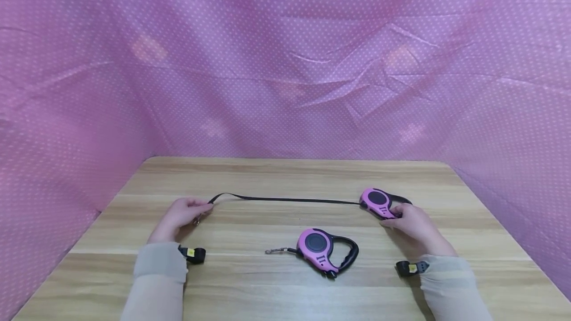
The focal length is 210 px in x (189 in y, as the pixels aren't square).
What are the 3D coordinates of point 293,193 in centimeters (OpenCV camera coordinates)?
(1.1, 10.0, 59.0)

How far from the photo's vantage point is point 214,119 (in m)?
0.63

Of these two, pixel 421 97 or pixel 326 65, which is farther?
pixel 421 97

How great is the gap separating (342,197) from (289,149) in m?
0.24

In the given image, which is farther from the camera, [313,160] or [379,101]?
[313,160]

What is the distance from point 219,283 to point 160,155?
20.07 inches

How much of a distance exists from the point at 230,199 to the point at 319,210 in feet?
0.79

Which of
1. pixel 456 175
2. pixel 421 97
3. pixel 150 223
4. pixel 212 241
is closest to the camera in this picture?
pixel 212 241

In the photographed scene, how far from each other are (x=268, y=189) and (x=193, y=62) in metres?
0.40

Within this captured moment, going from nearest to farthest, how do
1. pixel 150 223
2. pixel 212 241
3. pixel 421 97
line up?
pixel 212 241, pixel 150 223, pixel 421 97

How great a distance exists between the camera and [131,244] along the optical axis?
476mm

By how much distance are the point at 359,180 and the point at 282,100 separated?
34.4cm

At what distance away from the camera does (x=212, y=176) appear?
652 mm

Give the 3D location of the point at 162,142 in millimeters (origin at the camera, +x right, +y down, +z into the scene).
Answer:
(-402, -66, 680)

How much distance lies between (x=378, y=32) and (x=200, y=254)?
2.176ft

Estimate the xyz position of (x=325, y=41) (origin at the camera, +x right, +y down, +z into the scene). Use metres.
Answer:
(0.080, -0.296, 0.477)

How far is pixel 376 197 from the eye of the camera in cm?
56.0

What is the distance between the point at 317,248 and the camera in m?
0.45

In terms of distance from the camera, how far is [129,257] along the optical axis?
447 mm

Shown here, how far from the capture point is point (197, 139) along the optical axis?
678 mm

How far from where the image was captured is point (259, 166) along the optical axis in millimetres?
704

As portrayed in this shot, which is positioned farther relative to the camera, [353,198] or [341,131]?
[341,131]

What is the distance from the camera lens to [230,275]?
428 millimetres
